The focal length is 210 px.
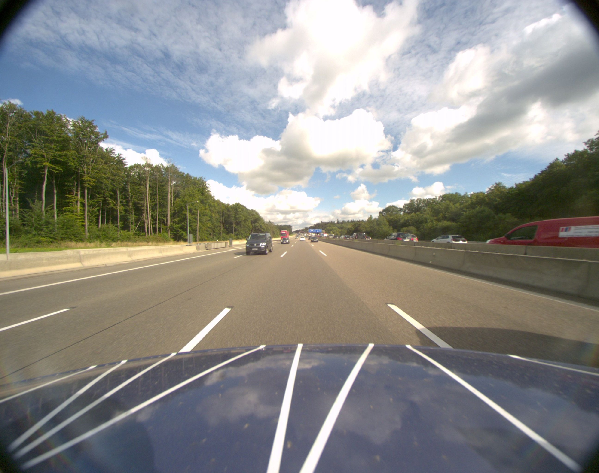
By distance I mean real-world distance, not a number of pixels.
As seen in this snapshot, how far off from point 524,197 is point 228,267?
66.2 meters

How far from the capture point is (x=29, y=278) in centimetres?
968

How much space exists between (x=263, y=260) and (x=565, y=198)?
2115 inches

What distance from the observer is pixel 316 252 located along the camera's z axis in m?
20.4

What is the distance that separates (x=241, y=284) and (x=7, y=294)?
25.3ft

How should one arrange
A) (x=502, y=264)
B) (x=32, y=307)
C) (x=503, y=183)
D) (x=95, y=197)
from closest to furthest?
(x=502, y=264) < (x=32, y=307) < (x=503, y=183) < (x=95, y=197)

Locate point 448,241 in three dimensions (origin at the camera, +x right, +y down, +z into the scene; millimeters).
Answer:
(16778, 234, 23931)

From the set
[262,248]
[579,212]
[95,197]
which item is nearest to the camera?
[262,248]

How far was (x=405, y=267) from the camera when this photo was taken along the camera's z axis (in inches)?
402

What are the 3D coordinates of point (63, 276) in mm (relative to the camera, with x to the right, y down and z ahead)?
(-11693, 1861, 10367)

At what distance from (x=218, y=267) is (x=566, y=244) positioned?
1247 cm

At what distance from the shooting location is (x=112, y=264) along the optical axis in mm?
14104

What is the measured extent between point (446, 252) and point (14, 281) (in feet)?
60.9

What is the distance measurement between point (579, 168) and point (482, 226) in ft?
47.5

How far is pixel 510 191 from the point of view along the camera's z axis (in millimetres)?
44958

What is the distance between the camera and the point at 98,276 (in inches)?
397

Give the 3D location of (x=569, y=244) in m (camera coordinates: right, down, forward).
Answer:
(3.33, 0.07, 2.60)

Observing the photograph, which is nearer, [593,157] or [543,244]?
[543,244]

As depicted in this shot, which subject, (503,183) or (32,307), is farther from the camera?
(503,183)

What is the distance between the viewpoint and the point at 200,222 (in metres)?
69.7

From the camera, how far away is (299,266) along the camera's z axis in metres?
11.7

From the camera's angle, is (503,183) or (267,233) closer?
(267,233)

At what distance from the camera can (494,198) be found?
47663 mm
